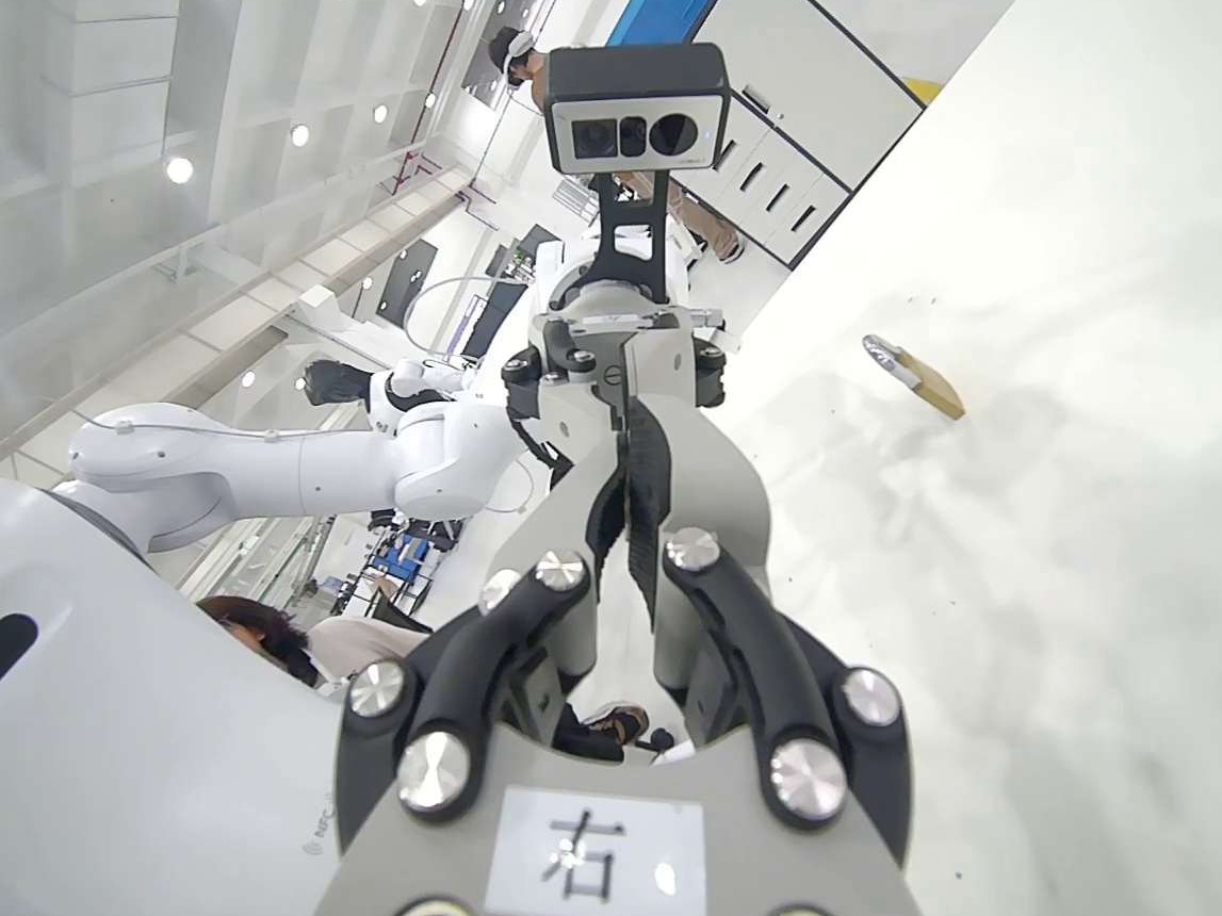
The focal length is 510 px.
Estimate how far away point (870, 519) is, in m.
0.307
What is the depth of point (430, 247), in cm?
620.1
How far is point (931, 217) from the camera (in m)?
0.379
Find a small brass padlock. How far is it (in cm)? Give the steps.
Position in the image: (921, 377)
Edges: (865, 335), (964, 412)
Size in the image = sqrt((964 - 865)**2 + (412 - 335)**2) = 125 px
True size ~ 6.9 cm
Depth = focal length * true size / size in the image = 510 * 6.9 / 125 = 28.2 cm
